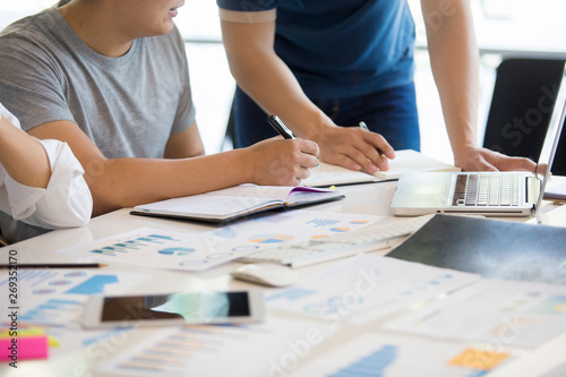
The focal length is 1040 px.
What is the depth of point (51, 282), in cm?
100.7
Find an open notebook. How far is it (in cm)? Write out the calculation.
Pixel: (237, 203)
Endpoints: (130, 212), (341, 194)
Size in the image = √((341 - 130)² + (212 - 194)²) = 212 px
Physical size ≈ 26.0 cm
Depth = focal length · physical size / size in the image = 1040 · 26.0 / 212 = 127.5 cm
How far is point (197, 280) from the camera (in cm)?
101.2
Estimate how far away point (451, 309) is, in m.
0.918
